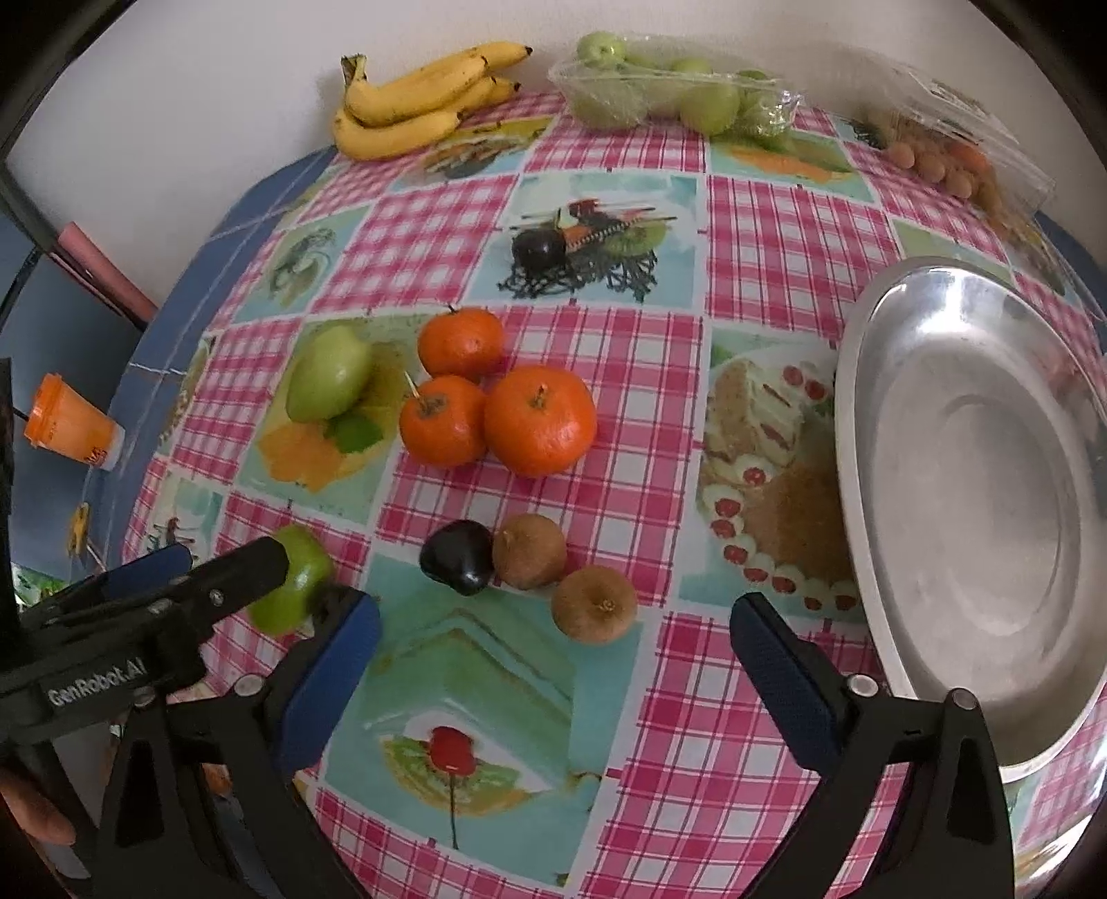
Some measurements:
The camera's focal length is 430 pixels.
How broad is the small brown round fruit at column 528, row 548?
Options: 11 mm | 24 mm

24 mm

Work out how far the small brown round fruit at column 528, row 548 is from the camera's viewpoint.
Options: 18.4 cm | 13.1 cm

13.1 cm

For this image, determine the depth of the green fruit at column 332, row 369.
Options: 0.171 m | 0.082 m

0.171 m

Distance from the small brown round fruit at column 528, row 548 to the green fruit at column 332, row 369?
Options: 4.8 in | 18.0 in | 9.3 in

4.8 in

